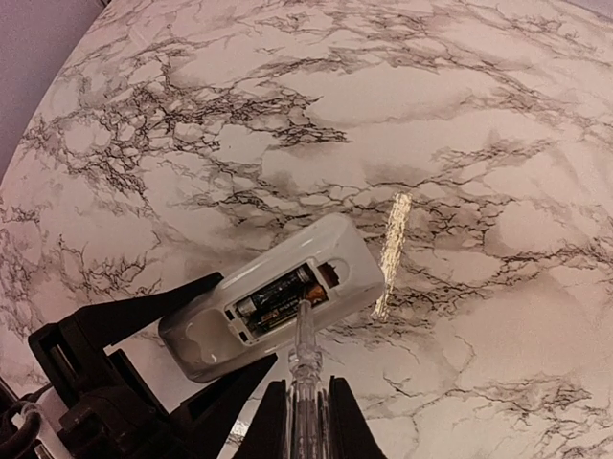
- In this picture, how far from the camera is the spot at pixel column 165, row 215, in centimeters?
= 29.4
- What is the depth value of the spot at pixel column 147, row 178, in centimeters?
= 31.3
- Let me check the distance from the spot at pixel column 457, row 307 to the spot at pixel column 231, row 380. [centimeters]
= 16.5
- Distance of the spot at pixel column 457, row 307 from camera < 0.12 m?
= No
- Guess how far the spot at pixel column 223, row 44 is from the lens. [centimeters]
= 35.3
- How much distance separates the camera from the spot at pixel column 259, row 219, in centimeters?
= 27.2
